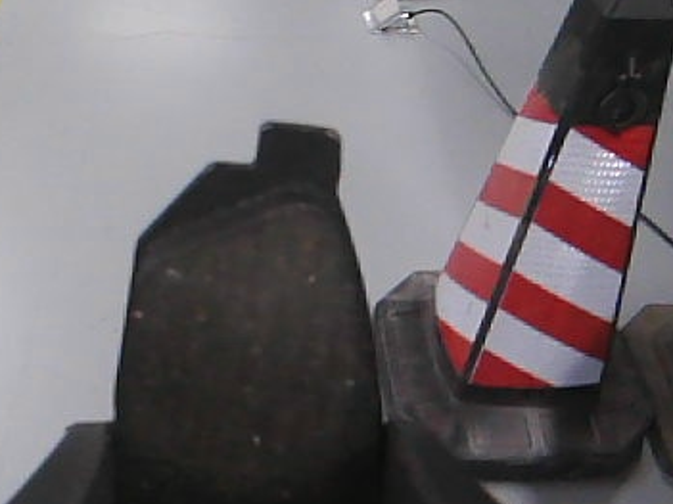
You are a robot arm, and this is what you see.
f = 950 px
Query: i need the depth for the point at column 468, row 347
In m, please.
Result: It's roughly 1.30 m from the lens.
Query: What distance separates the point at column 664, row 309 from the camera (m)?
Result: Depth: 1.57 m.
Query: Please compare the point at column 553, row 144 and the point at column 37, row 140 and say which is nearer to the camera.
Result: The nearer one is the point at column 553, row 144.
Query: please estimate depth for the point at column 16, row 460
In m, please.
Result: 1.25 m, roughly.
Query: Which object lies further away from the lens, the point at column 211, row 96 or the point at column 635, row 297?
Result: The point at column 211, row 96 is the more distant one.
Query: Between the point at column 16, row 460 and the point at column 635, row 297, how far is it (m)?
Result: Somewhere around 1.02 m.
